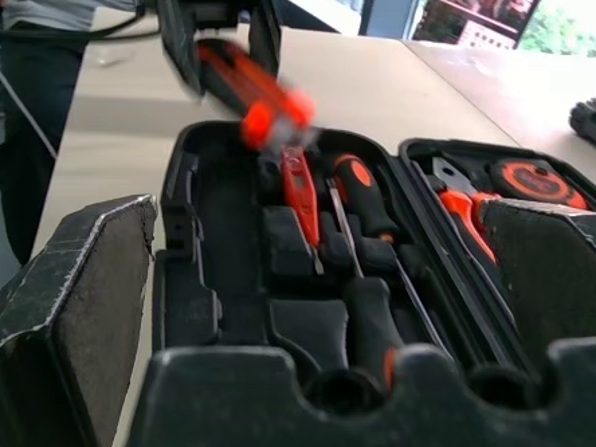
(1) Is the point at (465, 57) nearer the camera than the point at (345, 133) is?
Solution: no
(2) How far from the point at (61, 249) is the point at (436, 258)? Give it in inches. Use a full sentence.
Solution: The estimated distance from the point at (61, 249) to the point at (436, 258) is 9.3 inches.
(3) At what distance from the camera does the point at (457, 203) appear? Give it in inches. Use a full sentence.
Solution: The point at (457, 203) lies at roughly 12.8 inches from the camera.
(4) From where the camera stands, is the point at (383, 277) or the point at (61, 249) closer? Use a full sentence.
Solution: The point at (383, 277) and the point at (61, 249) differ in depth, and the closer of them is the point at (61, 249).
